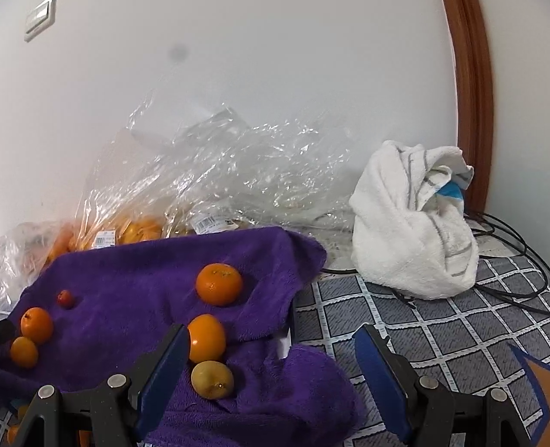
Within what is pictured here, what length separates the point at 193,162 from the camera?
382 millimetres

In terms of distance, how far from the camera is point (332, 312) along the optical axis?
0.681 ft

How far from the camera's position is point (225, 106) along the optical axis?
38.7 centimetres

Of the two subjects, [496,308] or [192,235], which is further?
[192,235]

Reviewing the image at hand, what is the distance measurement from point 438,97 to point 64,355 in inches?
25.88

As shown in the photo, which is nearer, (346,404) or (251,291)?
(346,404)

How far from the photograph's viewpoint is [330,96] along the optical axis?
0.389m

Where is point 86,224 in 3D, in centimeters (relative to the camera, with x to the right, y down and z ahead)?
(-31.3, -0.9, 36.4)

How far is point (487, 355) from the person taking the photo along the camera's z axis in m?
0.136

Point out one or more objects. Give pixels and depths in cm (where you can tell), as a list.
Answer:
- small yellowish fruit [212,379]: 13.8 cm
- bunched white cloth [410,232]: 19.5 cm
- wall switch [39,18]

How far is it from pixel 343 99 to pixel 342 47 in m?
0.093

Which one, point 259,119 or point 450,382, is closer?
point 450,382

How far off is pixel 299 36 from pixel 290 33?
0.014 metres

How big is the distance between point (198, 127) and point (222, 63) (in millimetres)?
113

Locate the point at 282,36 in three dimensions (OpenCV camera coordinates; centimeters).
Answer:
(1.2, -29.9, 34.5)

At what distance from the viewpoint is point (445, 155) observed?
0.225 metres

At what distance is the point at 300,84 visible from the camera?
38.0 cm

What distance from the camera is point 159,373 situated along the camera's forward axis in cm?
7.0
